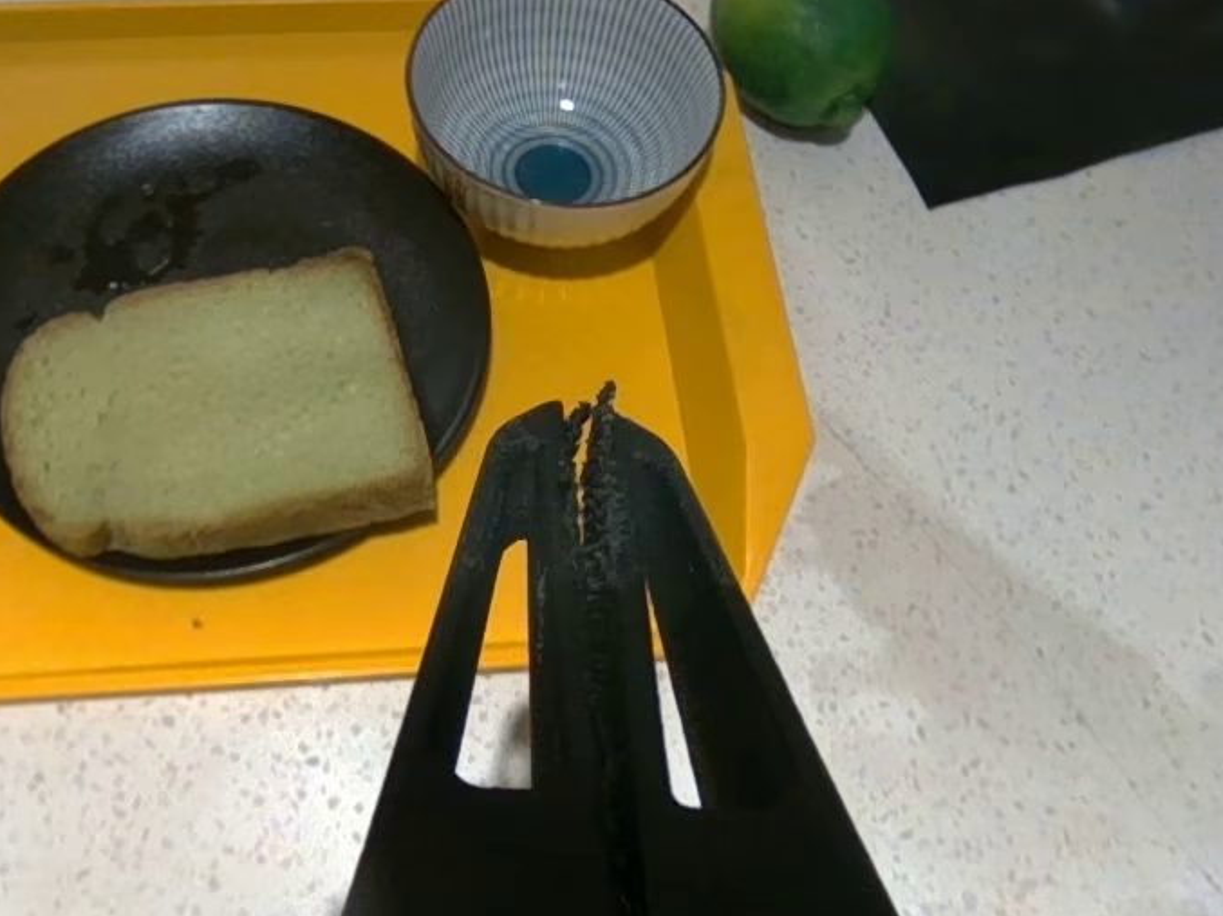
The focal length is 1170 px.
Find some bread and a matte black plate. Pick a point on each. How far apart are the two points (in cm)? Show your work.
Bread: pixel (212, 432), depth ~ 38.0 cm
Matte black plate: pixel (205, 188), depth ~ 44.6 cm
Offset across the image ~ 9.9 cm
Depth offset = 44.6 - 38.0 = 6.6 cm
Total distance = sqrt(offset across the image**2 + depth offset**2) = sqrt(9.9**2 + 6.6**2) = 11.9 cm
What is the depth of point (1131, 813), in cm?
37.5
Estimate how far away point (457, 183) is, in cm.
40.0
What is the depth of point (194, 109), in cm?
44.9
